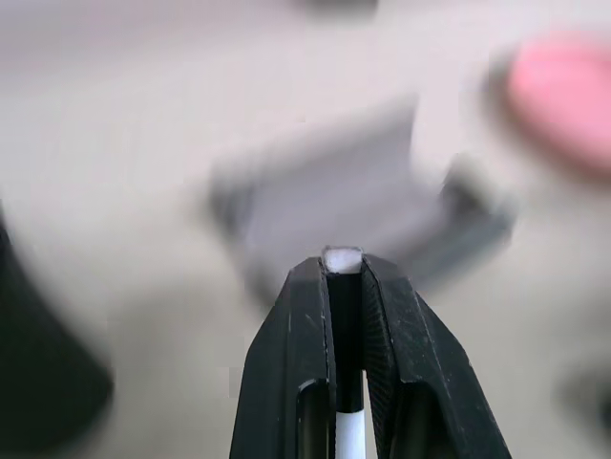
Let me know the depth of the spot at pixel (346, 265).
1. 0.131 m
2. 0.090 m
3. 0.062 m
2
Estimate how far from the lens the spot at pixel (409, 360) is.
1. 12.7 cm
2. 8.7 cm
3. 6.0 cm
3
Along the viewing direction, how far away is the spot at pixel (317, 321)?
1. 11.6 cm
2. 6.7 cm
2
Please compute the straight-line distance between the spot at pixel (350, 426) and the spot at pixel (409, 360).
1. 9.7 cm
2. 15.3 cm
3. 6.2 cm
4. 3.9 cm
4
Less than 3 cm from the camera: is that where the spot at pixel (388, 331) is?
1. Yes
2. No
2
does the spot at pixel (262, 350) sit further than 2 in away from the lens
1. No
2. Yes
2
